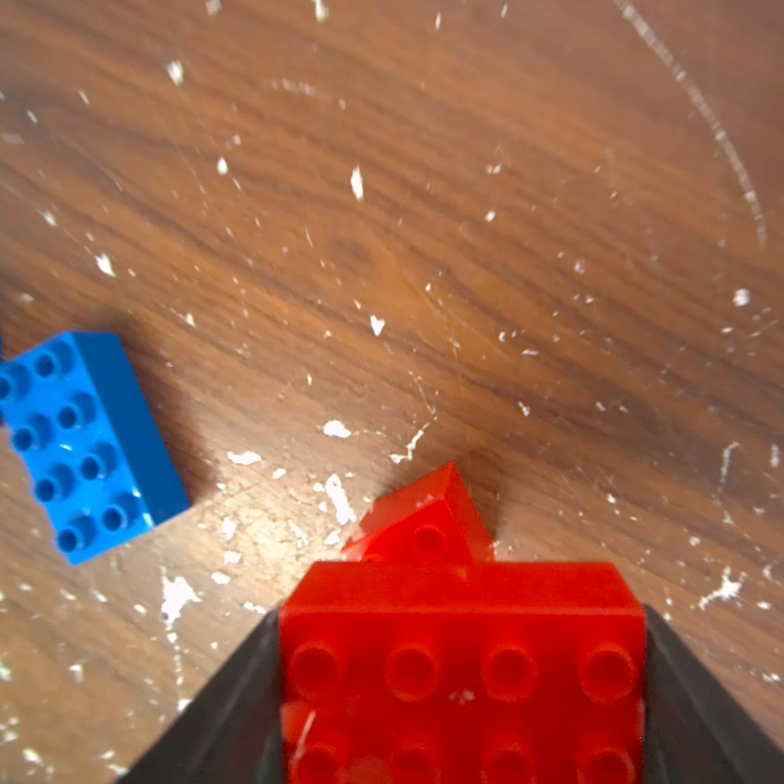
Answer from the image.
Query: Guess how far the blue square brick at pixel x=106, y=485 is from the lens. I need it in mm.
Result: 147
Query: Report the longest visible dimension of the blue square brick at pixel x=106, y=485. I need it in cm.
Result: 6.2
